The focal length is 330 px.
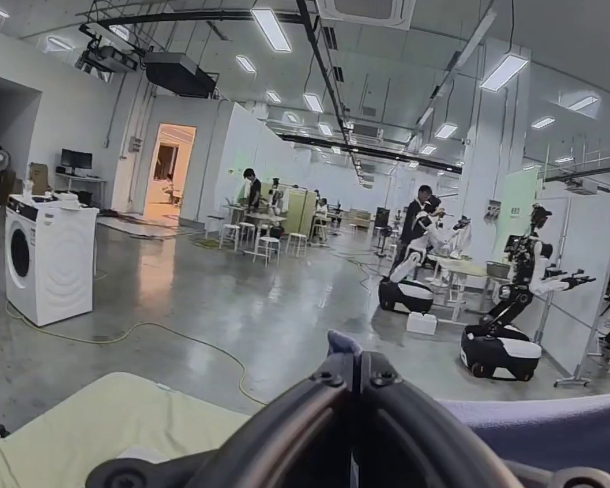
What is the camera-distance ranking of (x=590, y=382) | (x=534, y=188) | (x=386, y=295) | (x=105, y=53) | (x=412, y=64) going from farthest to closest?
(x=412, y=64)
(x=105, y=53)
(x=386, y=295)
(x=534, y=188)
(x=590, y=382)

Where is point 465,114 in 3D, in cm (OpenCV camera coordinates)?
(353.0, -290.1, 629.1)

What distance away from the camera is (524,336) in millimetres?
2481

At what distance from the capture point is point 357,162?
23.942 feet

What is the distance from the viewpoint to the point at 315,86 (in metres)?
7.205

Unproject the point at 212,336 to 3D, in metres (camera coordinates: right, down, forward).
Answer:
(-0.779, 0.760, 2.609)

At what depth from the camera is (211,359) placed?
2238 mm

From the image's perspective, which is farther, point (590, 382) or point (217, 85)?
point (217, 85)

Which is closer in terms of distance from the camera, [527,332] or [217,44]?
[527,332]

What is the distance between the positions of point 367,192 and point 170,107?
510.1 cm

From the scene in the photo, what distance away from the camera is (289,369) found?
2310mm

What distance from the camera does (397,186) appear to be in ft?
23.847

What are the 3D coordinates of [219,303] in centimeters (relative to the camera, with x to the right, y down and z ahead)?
(-90.7, 63.1, 338.4)

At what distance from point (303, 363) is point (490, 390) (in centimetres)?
151.0

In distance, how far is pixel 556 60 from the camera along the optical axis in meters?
4.576

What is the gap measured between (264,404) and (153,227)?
5523 millimetres

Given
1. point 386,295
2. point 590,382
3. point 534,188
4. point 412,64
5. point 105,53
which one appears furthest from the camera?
point 412,64

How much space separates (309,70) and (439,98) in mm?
3155

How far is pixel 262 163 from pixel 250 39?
3018 millimetres

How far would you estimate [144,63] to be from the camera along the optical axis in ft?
18.360

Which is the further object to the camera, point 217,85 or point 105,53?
point 217,85

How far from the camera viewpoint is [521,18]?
395.4 cm

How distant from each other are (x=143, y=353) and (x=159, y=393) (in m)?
1.225
